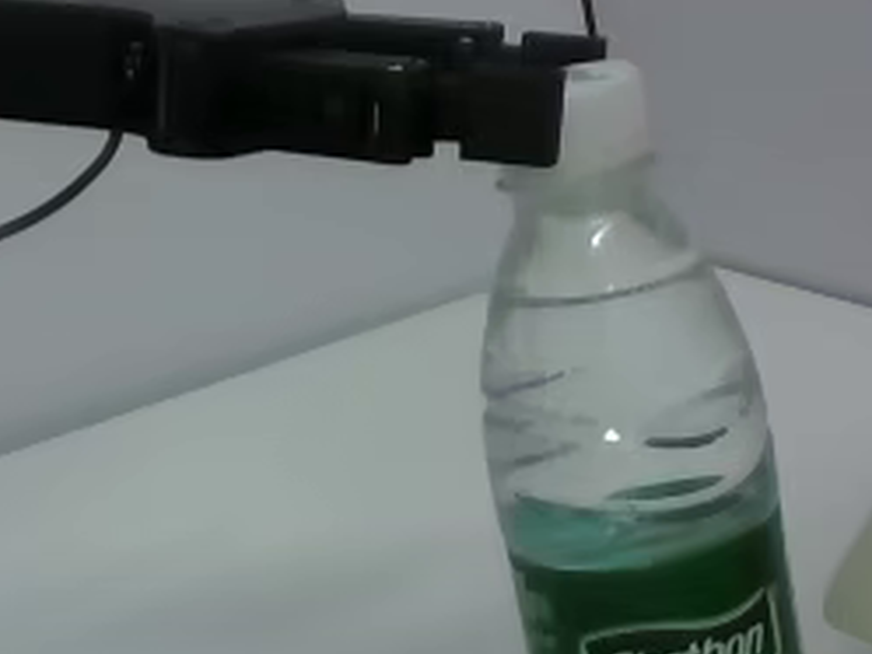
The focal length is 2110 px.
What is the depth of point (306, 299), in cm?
93.0
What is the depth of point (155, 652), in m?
0.660
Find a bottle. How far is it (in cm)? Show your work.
Location: (632, 463)
Endpoints: (498, 502), (772, 460)
Size in the image = √((772 − 498)² + (502 − 460)²) = 277 px
Actual size ≈ 5.8 cm
Depth = focal length × actual size / size in the image = 2110 × 5.8 / 277 = 44.2 cm
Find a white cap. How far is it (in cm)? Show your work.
Location: (607, 120)
Endpoints: (572, 67), (580, 171)
Size in the image = √((580 − 572)² + (171 − 67)²) = 104 px
Actual size ≈ 2.1 cm
Depth = focal length × actual size / size in the image = 2110 × 2.1 / 104 = 42.6 cm
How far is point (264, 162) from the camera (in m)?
0.907
